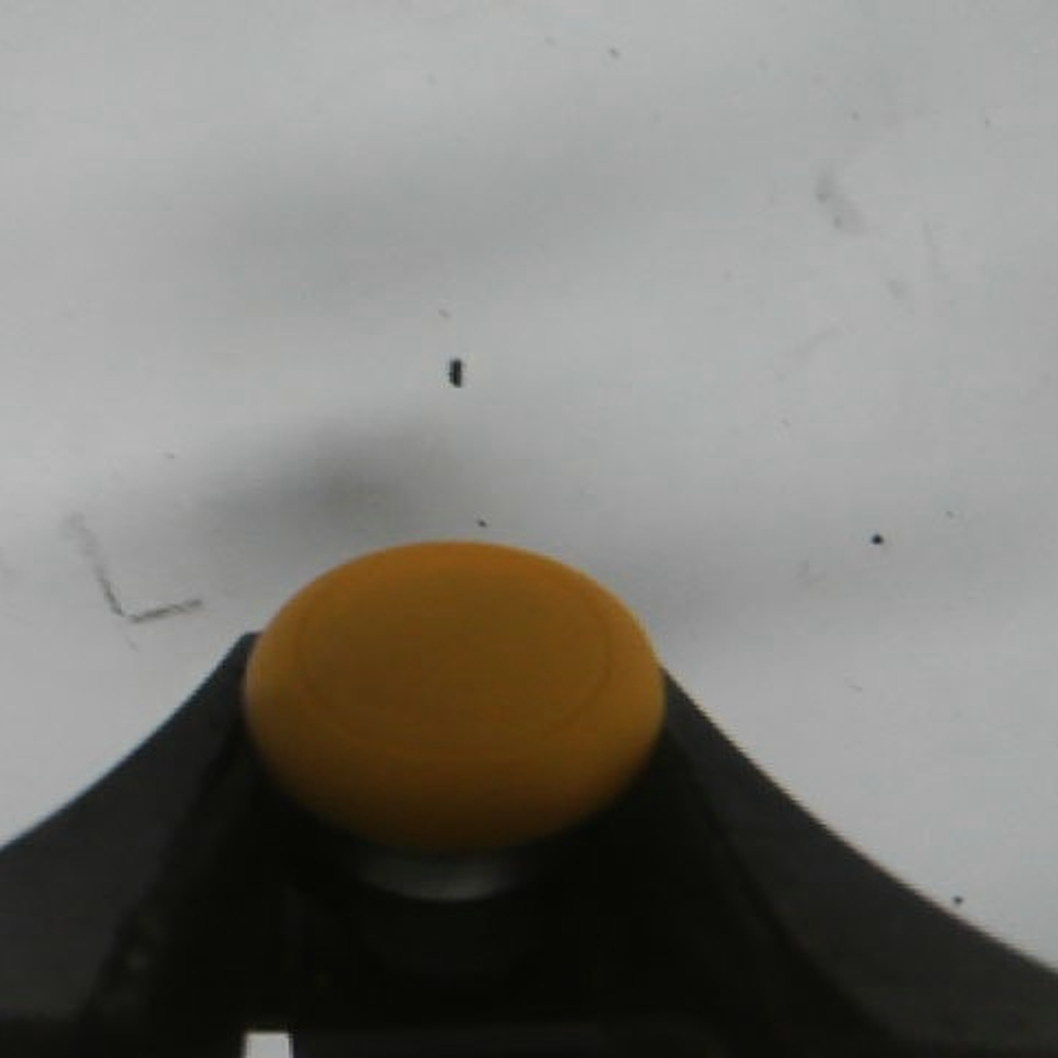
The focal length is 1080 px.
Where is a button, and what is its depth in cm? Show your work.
Pixel: (452, 695)
Edge pixels: (245, 697), (662, 697)
Span in the image = 662 - 245 = 417 px
Actual span: about 3.8 cm
Depth = focal length * actual span / span in the image = 1080 * 3.8 / 417 = 9.8 cm
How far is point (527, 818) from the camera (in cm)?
8.7
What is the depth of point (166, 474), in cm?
24.5
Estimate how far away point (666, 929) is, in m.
0.087
